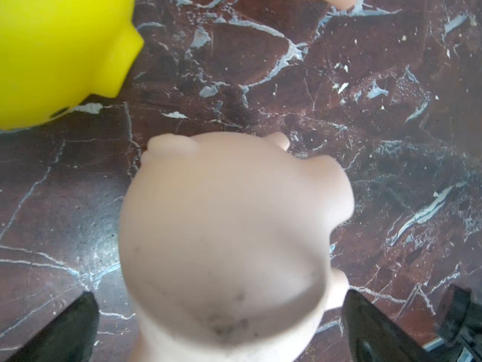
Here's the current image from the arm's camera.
The gripper, to aim squarely at the pale pink pig, must move in the image up.
The side-to-side move that centers the gripper on the pale pink pig is 0.004 m right.
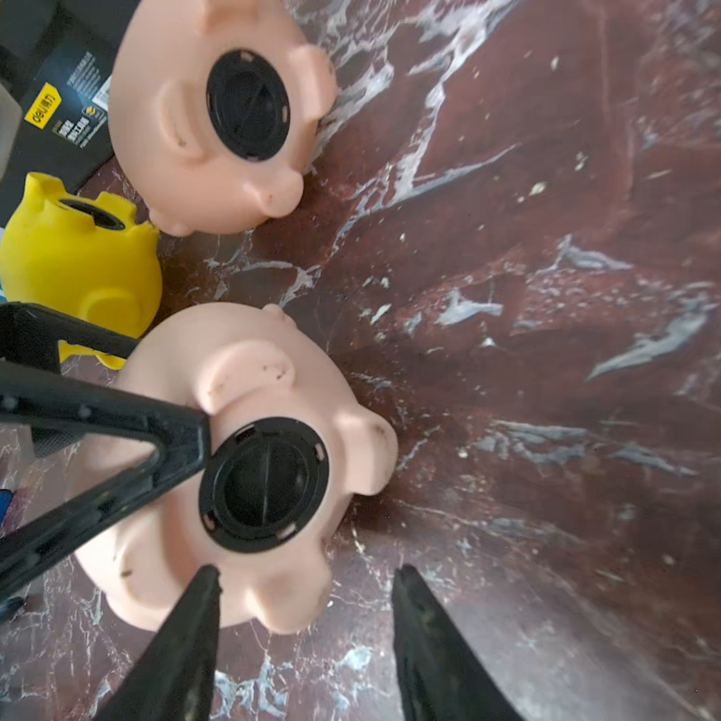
The gripper, to aim squarely at the peach-orange piggy bank near <222, 118>, must move in the image up.
The side-to-side move that centers the gripper on the black round plug is 0.013 m left.
